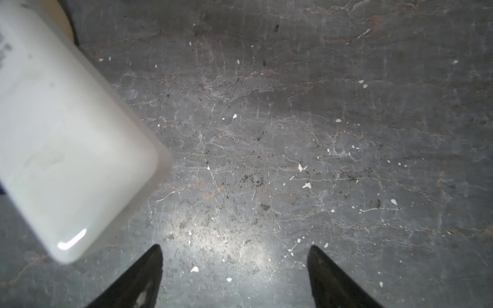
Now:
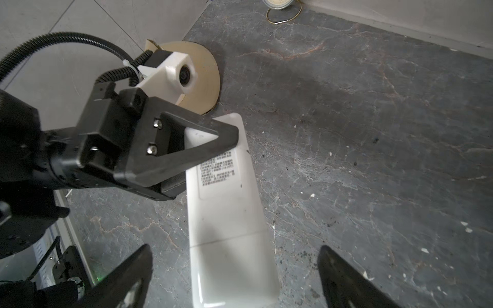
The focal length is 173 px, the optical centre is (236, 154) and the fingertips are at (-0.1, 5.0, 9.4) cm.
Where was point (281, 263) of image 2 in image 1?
[227, 198]
